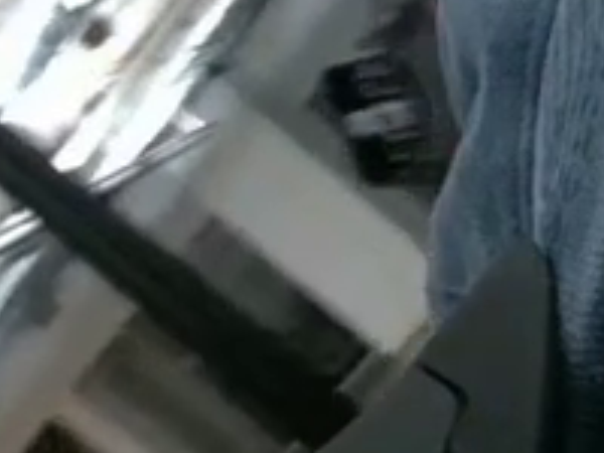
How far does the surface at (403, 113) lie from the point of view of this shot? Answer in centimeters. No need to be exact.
40 centimeters.

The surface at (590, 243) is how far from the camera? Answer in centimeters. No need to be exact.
9 centimeters.

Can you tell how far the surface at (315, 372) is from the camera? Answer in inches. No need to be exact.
28 inches.

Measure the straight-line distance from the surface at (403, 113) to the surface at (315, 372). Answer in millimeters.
356 millimeters.

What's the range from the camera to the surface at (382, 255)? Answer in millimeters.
5690 millimeters.

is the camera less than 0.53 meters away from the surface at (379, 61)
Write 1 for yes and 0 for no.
1

